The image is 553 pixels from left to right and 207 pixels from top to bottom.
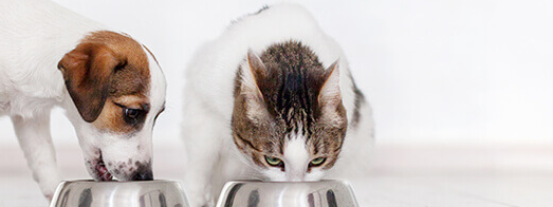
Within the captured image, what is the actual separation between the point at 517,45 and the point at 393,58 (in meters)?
0.87

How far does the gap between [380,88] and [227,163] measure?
2903 millimetres

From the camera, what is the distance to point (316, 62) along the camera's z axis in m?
2.64

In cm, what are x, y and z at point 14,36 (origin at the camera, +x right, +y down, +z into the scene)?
(-84, -21, 261)

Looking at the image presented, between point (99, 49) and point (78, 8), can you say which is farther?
point (78, 8)

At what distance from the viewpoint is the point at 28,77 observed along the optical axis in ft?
8.49

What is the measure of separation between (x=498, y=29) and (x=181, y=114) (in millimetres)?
3272

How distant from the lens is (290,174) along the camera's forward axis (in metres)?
2.44

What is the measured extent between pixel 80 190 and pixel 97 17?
3199mm

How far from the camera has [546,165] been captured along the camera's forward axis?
5.79 meters

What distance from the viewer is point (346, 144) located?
2.74 m

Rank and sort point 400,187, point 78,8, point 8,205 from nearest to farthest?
point 8,205 → point 400,187 → point 78,8

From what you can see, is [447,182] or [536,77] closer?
[447,182]

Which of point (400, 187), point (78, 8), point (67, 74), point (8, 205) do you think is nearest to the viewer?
point (67, 74)

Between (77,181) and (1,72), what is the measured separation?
1.57 ft

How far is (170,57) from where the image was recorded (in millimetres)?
5436

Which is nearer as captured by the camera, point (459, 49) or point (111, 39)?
point (111, 39)

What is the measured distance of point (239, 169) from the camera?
2.88 meters

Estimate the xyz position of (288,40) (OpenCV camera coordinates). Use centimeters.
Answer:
(4, -21, 272)

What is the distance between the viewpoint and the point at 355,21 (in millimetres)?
5536

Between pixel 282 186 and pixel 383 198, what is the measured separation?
1.14m

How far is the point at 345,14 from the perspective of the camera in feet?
18.0

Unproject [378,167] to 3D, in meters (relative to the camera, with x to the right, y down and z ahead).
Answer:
(0.74, 0.47, 5.90)
